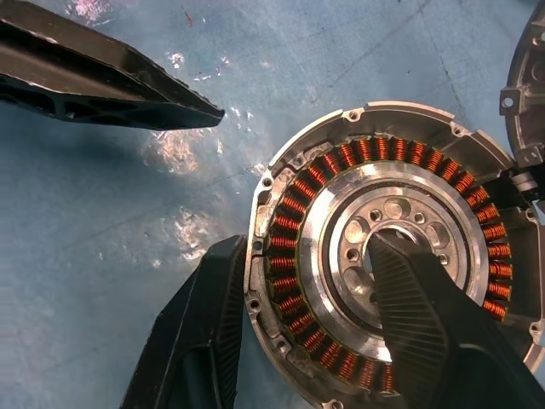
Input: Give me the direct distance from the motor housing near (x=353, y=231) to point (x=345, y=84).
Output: 7.0cm.
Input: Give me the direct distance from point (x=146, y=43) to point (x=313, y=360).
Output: 12.2cm.
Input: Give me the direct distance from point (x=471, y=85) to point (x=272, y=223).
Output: 12.5cm.
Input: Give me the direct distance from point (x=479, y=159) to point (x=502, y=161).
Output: 0.9cm.
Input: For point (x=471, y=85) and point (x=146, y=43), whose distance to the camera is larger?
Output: Point (x=471, y=85).
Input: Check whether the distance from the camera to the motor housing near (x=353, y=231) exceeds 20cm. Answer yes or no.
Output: No.
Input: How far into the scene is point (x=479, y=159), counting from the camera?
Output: 11.3cm.
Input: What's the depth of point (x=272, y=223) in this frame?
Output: 10.2cm.
